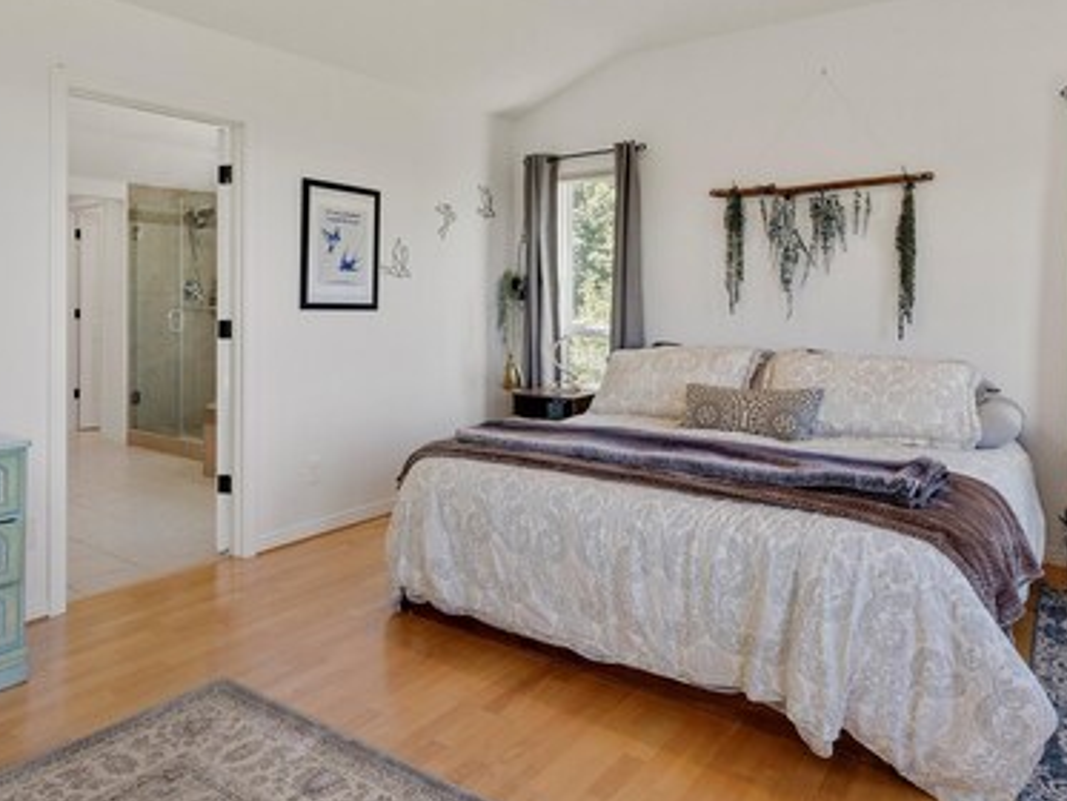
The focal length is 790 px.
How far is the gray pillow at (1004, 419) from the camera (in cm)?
349.8
